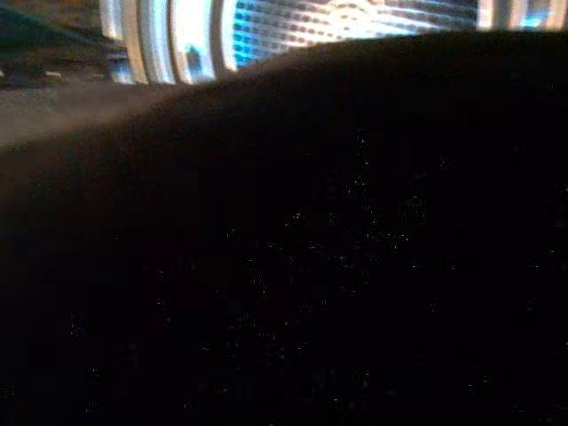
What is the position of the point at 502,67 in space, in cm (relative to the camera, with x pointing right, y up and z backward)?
(3.7, 2.4, -6.1)

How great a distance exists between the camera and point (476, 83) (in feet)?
0.20

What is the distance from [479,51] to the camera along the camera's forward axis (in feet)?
0.21

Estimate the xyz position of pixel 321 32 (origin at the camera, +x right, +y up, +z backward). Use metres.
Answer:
(0.045, 0.213, -0.433)

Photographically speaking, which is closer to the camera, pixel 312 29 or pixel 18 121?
pixel 18 121

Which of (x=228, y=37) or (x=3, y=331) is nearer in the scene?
(x=3, y=331)

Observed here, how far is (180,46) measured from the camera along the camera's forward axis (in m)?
0.46

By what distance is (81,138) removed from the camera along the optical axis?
5.9 centimetres

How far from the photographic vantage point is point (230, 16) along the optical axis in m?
0.45

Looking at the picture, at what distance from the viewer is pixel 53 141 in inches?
2.31

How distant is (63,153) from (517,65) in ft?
0.25

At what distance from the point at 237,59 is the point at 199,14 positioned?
0.07m

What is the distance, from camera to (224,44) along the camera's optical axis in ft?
1.49

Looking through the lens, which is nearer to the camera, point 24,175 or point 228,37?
point 24,175

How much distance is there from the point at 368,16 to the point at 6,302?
0.46 m

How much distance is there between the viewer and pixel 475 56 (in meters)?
0.06

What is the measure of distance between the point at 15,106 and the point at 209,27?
42.9 centimetres

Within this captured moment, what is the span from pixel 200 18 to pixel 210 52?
43 mm

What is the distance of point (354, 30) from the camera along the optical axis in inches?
16.58

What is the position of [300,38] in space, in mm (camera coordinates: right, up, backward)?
(19, 209, -441)
